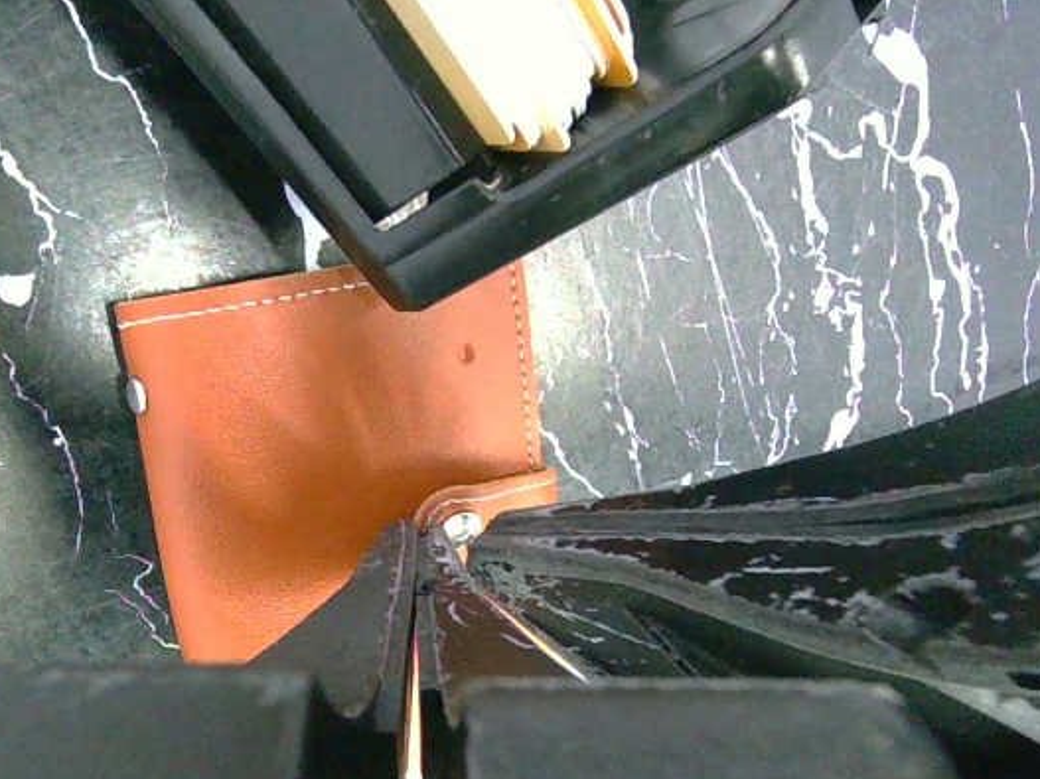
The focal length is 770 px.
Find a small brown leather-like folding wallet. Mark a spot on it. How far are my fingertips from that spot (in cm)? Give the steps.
Where the fingertips would meet: at (413, 545), depth ≈ 14.9 cm
Small brown leather-like folding wallet: at (312, 417), depth ≈ 14.1 cm
Forward = object depth − fingertip depth = 14.1 − 14.9 = -0.8 cm
Right of the fingertips ≈ -1.8 cm
Down from the fingertips ≈ -2.4 cm
Total distance = √(forward² + right² + down²) = √((-0.8)² + (-1.8)² + (-2.4)²) = 3.1 cm
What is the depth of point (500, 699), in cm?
3.4
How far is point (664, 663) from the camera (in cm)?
11.0
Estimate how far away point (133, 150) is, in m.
0.132
